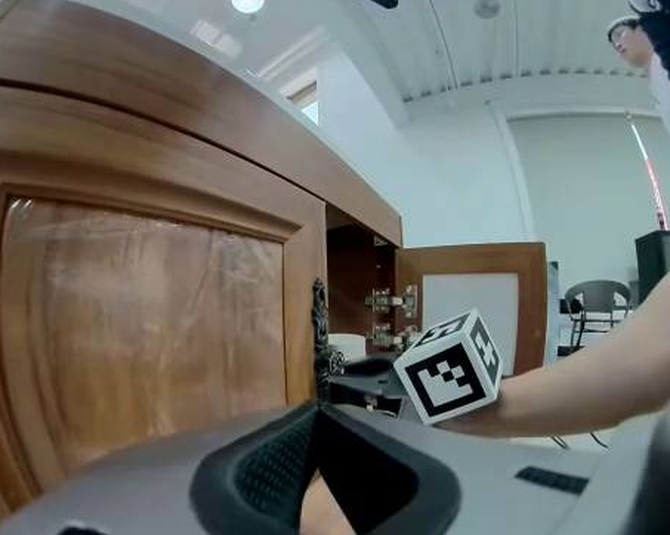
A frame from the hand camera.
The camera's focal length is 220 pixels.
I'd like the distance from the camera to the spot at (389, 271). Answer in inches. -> About 17.6 inches from the camera.
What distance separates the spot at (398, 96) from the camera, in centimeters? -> Looks like 221.5 centimeters.
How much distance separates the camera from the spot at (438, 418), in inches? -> About 6.8 inches from the camera.
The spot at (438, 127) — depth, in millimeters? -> I'd say 2322 millimeters.
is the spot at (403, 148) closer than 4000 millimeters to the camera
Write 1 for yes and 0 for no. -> 1
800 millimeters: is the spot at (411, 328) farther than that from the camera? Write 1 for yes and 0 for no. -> 0
